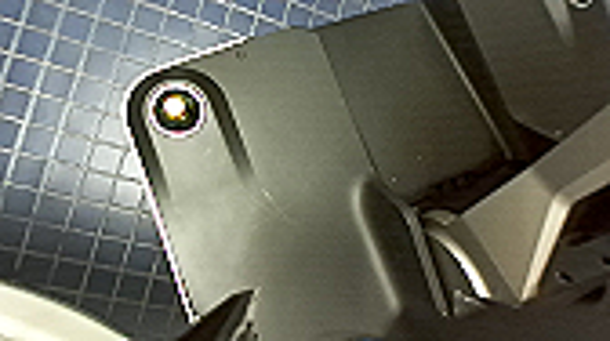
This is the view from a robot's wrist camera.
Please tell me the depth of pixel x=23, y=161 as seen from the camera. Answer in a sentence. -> The picture puts pixel x=23, y=161 at a depth of 53.9 cm.
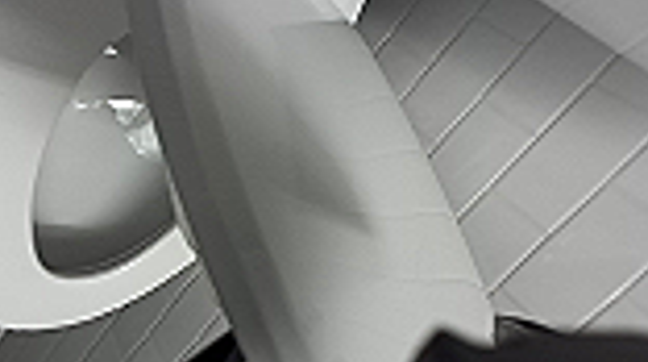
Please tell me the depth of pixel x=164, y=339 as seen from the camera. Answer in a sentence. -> The picture puts pixel x=164, y=339 at a depth of 56.2 cm.
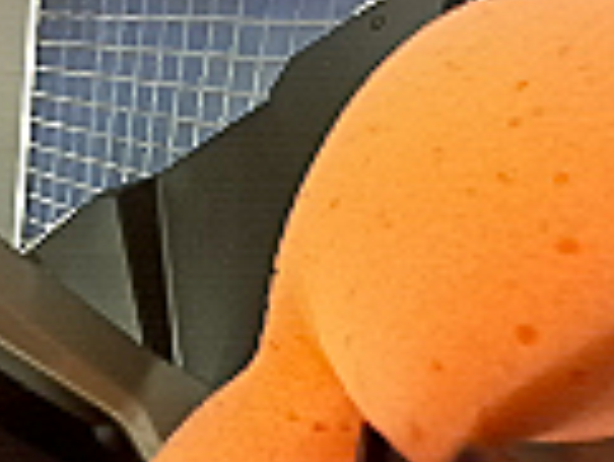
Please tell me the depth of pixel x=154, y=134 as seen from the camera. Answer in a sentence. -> The picture puts pixel x=154, y=134 at a depth of 76.7 cm.
